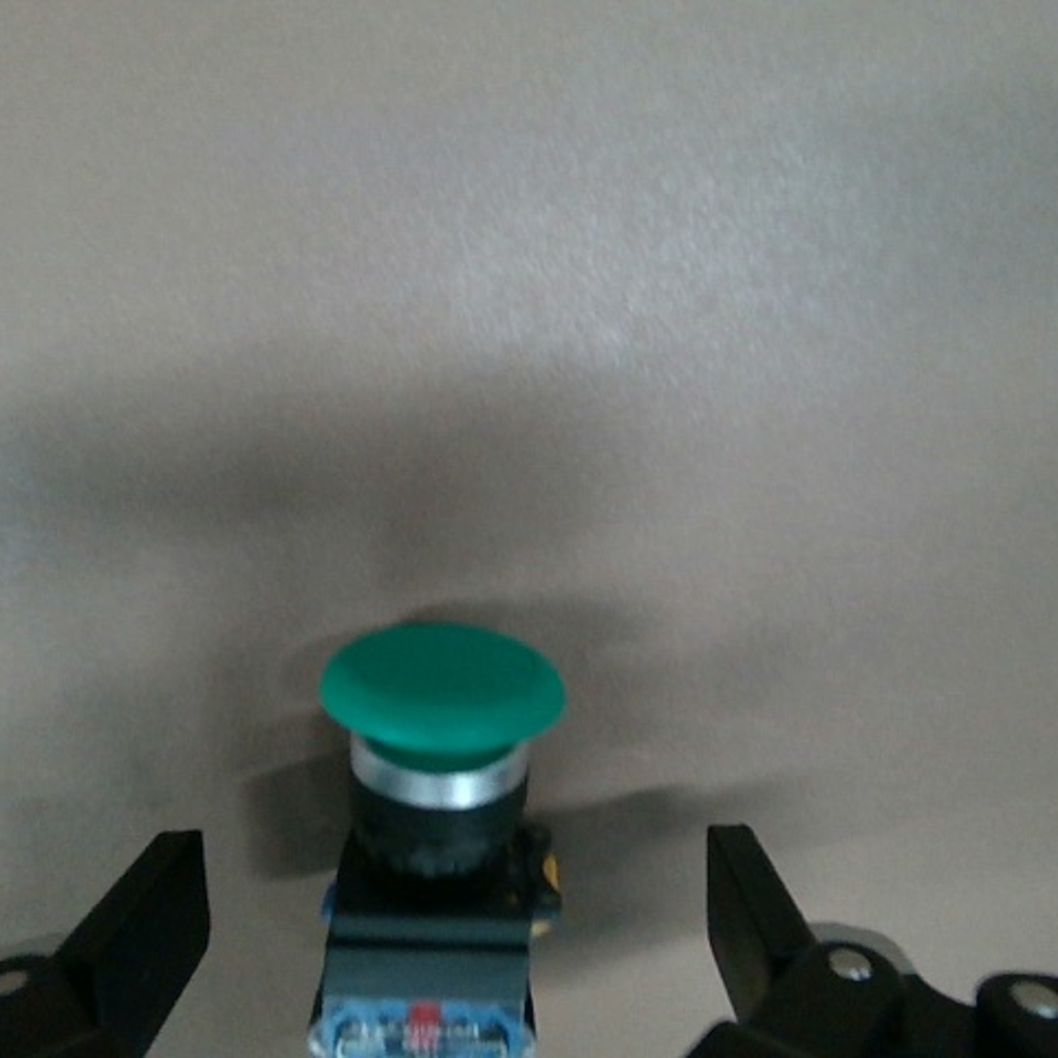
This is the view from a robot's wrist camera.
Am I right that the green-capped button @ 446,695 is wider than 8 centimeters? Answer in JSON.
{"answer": false}
